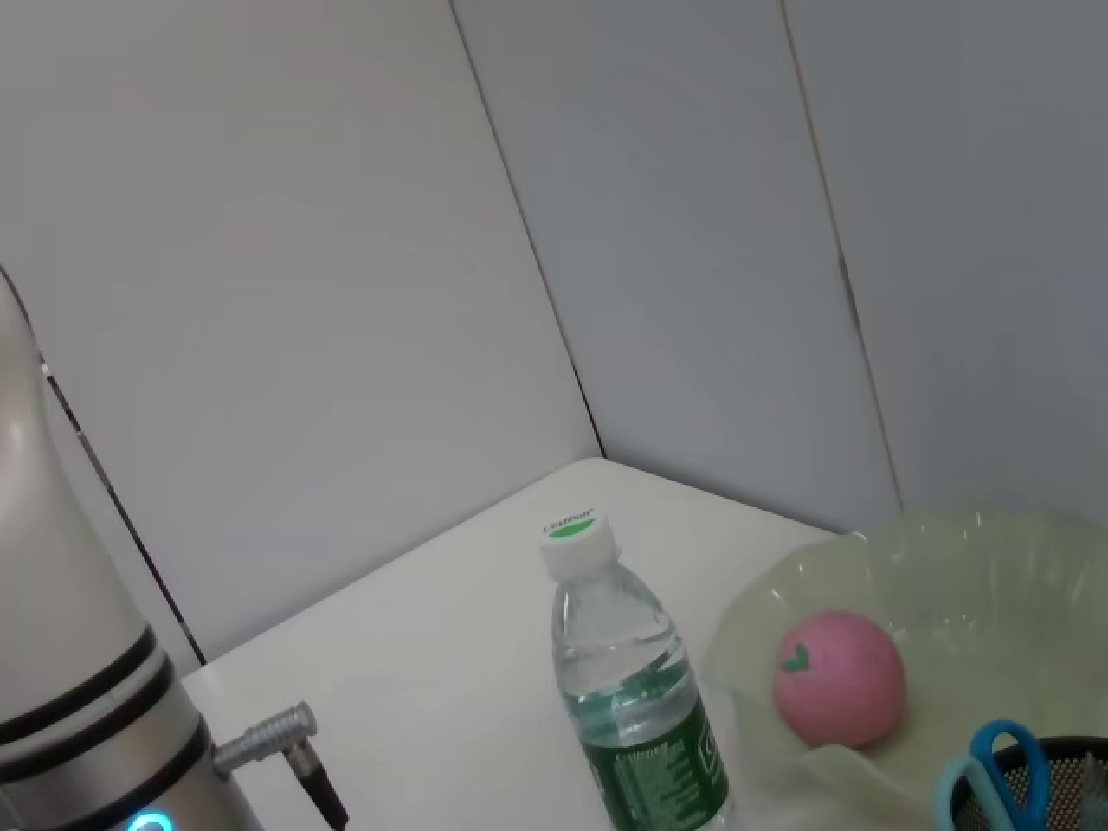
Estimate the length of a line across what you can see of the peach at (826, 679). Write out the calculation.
Real size: about 6.2 cm
Endpoints: (776, 679), (906, 679)
Apparent size = 906 - 776 = 130 px
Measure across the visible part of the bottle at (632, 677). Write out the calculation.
Real size: about 5.8 cm
Endpoints: (563, 701), (688, 659)
Apparent size = sqrt((688 - 563)^2 + (701 - 659)^2) = 132 px
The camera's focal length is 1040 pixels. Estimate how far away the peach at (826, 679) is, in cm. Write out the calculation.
Distance = focal length * real size / apparent size = 1040 * 6.2 / 130 = 49.6 cm
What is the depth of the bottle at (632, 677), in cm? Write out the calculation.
Distance = focal length * real size / apparent size = 1040 * 5.8 / 132 = 45.7 cm
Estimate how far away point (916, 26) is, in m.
0.490
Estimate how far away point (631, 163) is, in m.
0.743
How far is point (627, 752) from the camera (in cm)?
45.7
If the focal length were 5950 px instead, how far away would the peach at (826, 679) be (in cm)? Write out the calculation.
Distance = focal length * real size / apparent size = 5950 * 6.2 / 130 = 283.8 cm
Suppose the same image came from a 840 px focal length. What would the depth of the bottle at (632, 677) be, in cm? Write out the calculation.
Distance = focal length * real size / apparent size = 840 * 5.8 / 132 = 36.9 cm
